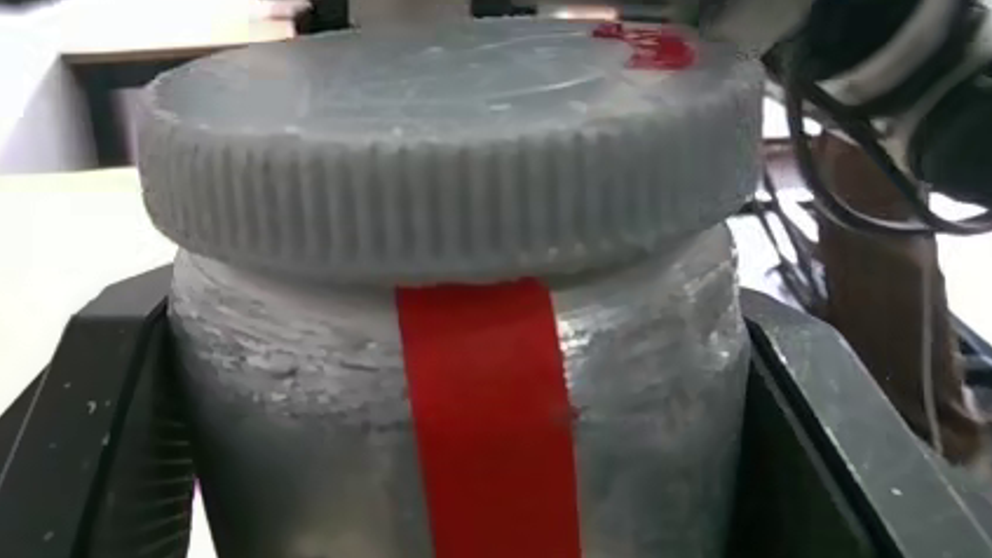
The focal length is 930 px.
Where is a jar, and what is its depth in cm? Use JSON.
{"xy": [456, 467], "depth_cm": 6.2}
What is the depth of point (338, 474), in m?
0.065
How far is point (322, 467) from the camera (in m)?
0.065
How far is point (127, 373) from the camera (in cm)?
7.3
